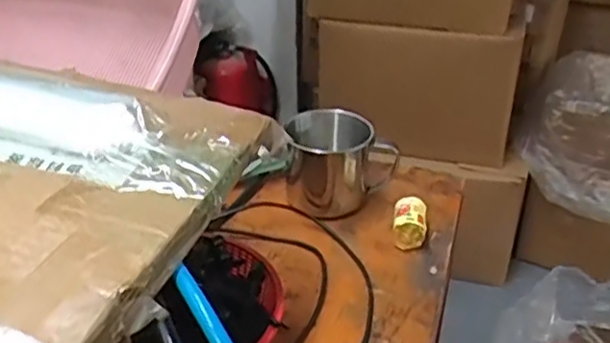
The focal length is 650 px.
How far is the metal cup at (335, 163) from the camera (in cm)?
52.9
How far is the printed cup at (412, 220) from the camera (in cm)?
50.0
